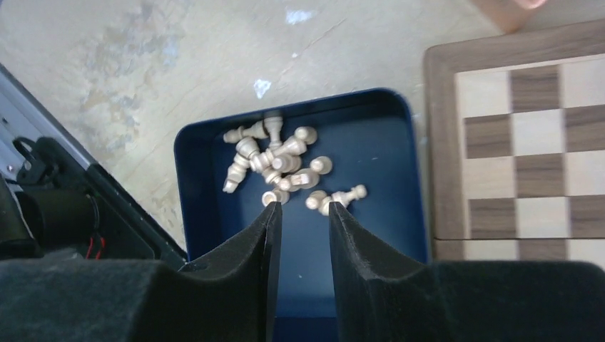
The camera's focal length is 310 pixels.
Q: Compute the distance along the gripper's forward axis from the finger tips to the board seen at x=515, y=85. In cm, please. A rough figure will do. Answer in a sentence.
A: Looking down the gripper's axis, the fingertips are behind the board by 10 cm.
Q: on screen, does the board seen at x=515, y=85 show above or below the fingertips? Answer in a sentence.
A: In the photo, the board seen at x=515, y=85 is above the fingertips.
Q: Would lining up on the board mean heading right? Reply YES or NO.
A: YES
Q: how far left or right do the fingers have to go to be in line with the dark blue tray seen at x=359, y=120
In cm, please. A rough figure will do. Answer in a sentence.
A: Lining my fingers up with the dark blue tray takes a sideways move of 5 cm right.
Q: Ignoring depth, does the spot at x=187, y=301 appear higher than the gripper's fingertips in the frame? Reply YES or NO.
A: NO.
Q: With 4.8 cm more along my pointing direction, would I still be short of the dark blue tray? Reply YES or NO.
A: YES
